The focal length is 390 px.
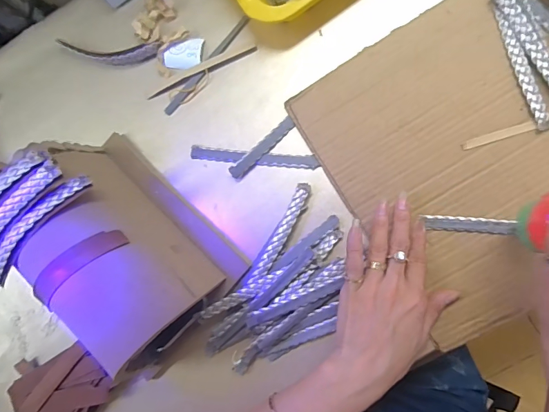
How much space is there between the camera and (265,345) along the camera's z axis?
0.370 metres

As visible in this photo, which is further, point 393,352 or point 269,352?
point 269,352

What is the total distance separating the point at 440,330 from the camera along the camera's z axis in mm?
359

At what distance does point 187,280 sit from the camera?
13.56 inches

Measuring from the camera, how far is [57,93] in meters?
0.436

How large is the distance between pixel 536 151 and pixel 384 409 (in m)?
0.306

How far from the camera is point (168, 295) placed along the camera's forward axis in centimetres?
32.3

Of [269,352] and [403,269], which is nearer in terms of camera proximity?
[403,269]

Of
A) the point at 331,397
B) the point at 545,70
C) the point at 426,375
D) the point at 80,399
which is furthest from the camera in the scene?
the point at 426,375

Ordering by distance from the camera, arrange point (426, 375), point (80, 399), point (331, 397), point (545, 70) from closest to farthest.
point (331, 397) < point (545, 70) < point (80, 399) < point (426, 375)

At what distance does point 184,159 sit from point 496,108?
0.309m

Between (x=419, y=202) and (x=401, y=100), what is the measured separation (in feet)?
0.327

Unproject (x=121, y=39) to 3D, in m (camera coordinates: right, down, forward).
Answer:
(-0.163, -0.178, 0.425)

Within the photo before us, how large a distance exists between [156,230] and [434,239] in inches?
10.37

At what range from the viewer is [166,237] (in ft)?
1.233

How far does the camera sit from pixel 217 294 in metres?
0.389

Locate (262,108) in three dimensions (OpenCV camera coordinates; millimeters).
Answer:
(-13, -100, 404)

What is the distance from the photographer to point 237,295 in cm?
37.9

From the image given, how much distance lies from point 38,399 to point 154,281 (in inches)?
8.33

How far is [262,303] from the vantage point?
0.377 meters

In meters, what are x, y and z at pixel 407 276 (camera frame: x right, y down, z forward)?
(0.115, 0.061, 0.335)

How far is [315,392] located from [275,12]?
34.1 centimetres
